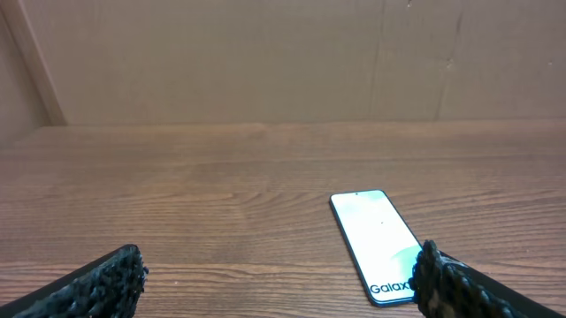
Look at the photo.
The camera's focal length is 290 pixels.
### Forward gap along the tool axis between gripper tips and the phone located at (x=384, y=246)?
About 0.165 m.

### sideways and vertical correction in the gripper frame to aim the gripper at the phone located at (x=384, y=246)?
It's 0.108 m right and 0.146 m down.

